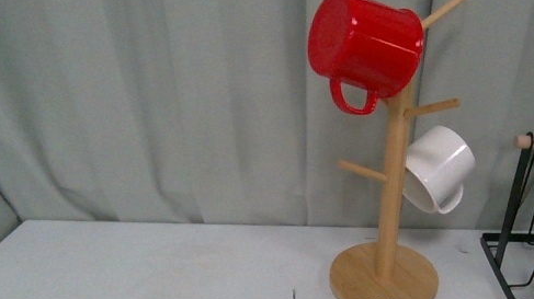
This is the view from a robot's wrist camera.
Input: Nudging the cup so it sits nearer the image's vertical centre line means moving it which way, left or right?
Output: Left.
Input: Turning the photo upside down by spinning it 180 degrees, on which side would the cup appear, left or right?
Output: Left.
